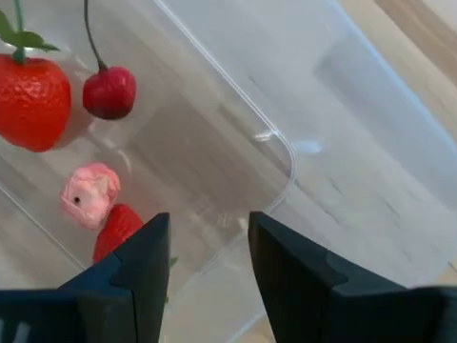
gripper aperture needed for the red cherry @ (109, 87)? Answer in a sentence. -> To grasp the red cherry @ (109, 87), the gripper must open about 2.4 cm.
